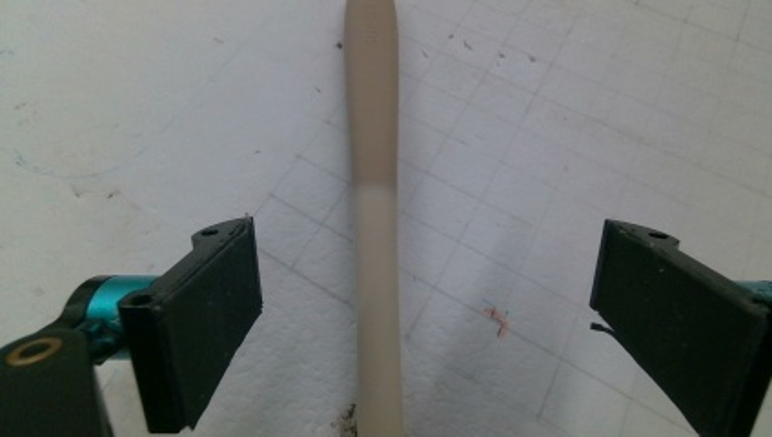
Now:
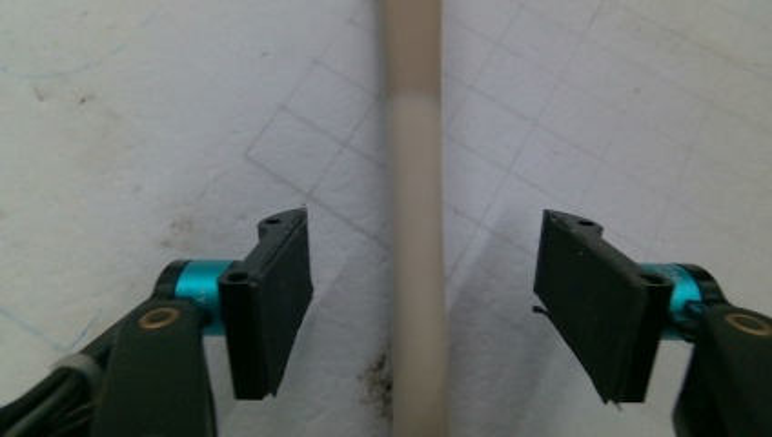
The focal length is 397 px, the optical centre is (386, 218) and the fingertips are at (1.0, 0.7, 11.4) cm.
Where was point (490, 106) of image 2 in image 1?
[443, 187]
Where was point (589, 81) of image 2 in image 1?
[525, 162]
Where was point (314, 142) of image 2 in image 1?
[296, 223]
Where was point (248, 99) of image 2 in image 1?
[243, 189]
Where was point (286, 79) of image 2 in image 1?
[275, 171]
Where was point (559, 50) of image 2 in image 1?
[500, 138]
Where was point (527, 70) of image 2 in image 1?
[473, 155]
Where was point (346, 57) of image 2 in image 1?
[324, 151]
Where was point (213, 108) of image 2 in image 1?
[215, 198]
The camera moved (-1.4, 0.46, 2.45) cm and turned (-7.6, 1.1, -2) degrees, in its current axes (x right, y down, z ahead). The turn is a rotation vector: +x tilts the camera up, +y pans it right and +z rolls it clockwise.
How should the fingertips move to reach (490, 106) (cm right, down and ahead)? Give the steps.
Same point in image 1: (443, 187)
Lens distortion: small
Without the rotation = (443, 187) rotated by (7.6, -1.1, 2) degrees = (438, 135)
Shift in x = 438 - 490 = -52 px
Pixels from centre = 438 - 386 = 52 px
Depth = (focal length × move right - pixels from centre × move ahead) / shift = (397 × (-1.4) - 52 × 2.45) / (-52) = (-555.8 - 127.4) / (-52) = -683.2 / (-52) = 13.1 cm
Right of the camera = (x - centre x) × depth / focal length = (490 - 386) × 13.1 / 397 = 3.4 cm
Down from the camera = (y - centre y) × depth / focal length = (106 - 218) × 13.1 / 397 = -3.7 cm
From the fingertips = (right, down, depth) - fingertips = (3.4, -3.7, 13.1) - (1.0, 0.7, 11.4) = (2.4, -4.4, 1.7) cm
If I closed now, would that point be between the fingertips? no
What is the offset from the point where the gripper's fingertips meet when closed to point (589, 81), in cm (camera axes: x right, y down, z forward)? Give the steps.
Same point in image 1: (525, 162)
Lens distortion: small
Without the rotation = (525, 162) rotated by (7.6, -1.1, 2) degrees = (523, 112)
Shift in x = 523 - 589 = -66 px
Pixels from centre = 523 - 386 = 137 px
Depth = (focal length × move right - pixels from centre × move ahead) / shift = (397 × (-1.4) - 137 × 2.45) / (-66) = (-555.8 - 335.65) / (-66) = -891.45 / (-66) = 13.5 cm
Right of the camera = (x - centre x) × depth / focal length = (589 - 386) × 13.5 / 397 = 6.9 cm
Down from the camera = (y - centre y) × depth / focal length = (81 - 218) × 13.5 / 397 = -4.7 cm
From the fingertips = (right, down, depth) - fingertips = (6.9, -4.7, 13.5) - (1.0, 0.7, 11.4) = (5.9, -5.4, 2.1) cm
If I closed now, would that point be between the fingertips? no
